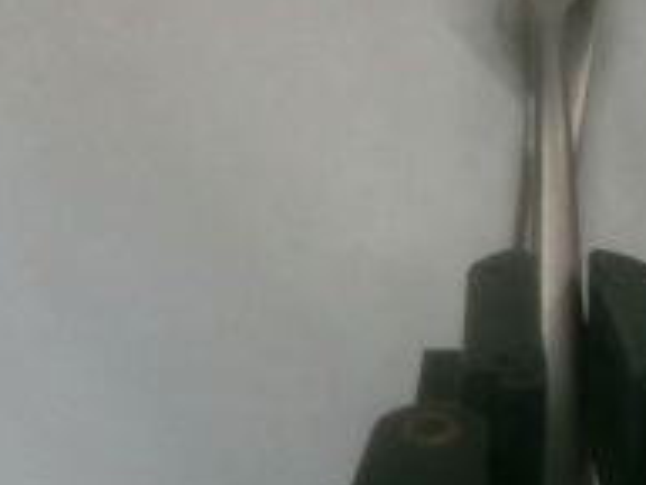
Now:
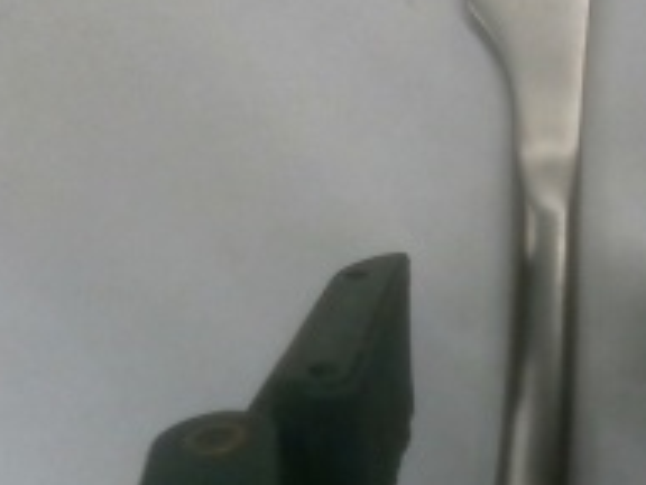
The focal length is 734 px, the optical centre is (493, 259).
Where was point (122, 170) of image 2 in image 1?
[207, 150]
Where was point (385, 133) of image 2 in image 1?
[423, 133]
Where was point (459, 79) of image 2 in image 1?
[488, 94]
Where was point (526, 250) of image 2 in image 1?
[531, 234]
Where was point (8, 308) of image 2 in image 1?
[96, 256]
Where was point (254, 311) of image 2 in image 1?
[298, 272]
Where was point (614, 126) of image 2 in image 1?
[612, 138]
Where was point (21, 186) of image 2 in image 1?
[124, 158]
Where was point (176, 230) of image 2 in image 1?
[244, 201]
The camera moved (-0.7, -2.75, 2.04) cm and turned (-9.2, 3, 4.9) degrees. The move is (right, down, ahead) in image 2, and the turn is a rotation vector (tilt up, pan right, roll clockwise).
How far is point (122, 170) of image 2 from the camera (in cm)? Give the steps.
Same point in image 1: (207, 150)
Lens distortion: small
Without the rotation = (207, 150) rotated by (9.2, -3, -4.9) degrees = (136, 50)
Disparity in y = 50 - 170 = -120 px
Pixels from centre = 50 - 259 = -209 px
Depth = (focal length × move down - pixels from centre × move ahead) / disparity = (734 × (-2.75) - (-209) × 2.04) / (-120) = (-2018.5 - (-426.36)) / (-120) = -1592.14 / (-120) = 13.3 cm
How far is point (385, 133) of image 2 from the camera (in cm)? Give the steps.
Same point in image 1: (423, 133)
Lens distortion: small
Without the rotation = (423, 133) rotated by (9.2, -3, -4.9) degrees = (364, 14)
Disparity in y = 14 - 133 = -119 px
Pixels from centre = 14 - 259 = -245 px
Depth = (focal length × move down - pixels from centre × move ahead) / disparity = (734 × (-2.75) - (-245) × 2.04) / (-119) = (-2018.5 - (-499.8)) / (-119) = -1518.7 / (-119) = 12.8 cm
